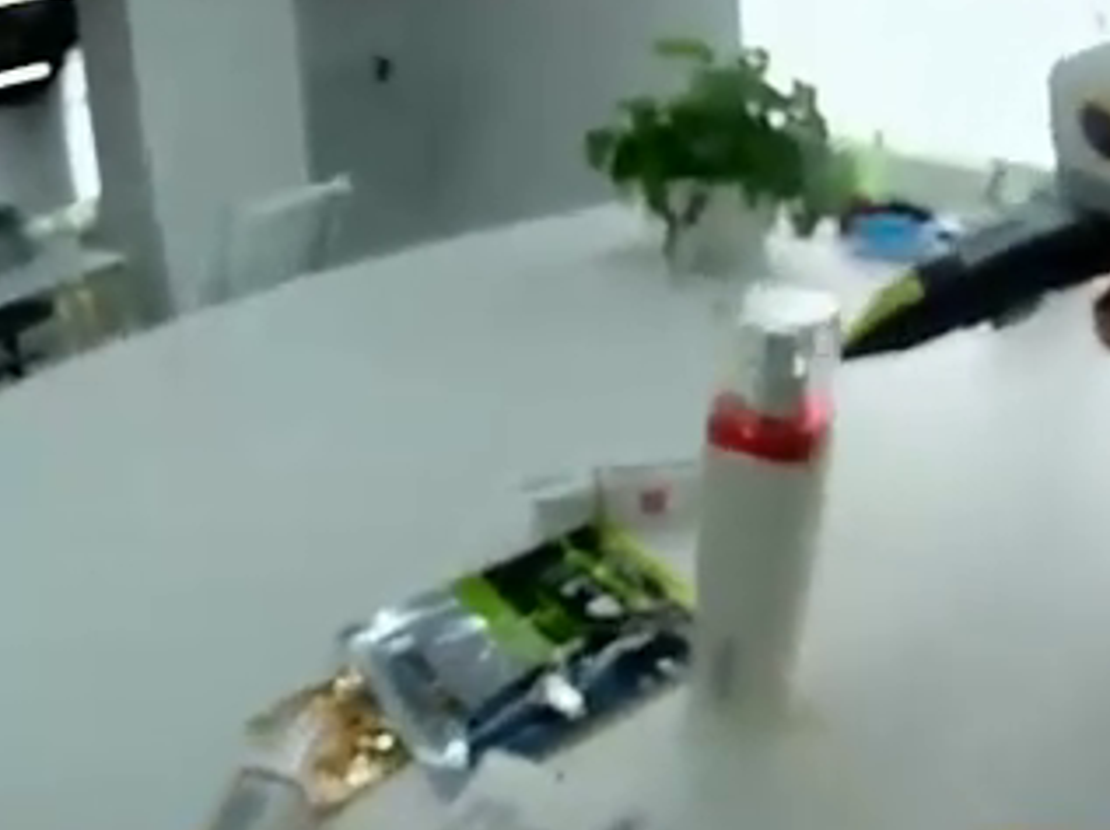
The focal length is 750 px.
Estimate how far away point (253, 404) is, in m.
0.657
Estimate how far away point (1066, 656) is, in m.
0.293
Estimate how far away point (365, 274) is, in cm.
114.1
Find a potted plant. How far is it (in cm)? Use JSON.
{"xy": [726, 155], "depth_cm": 87.7}
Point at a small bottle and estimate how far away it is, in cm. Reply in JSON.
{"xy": [765, 425], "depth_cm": 23.1}
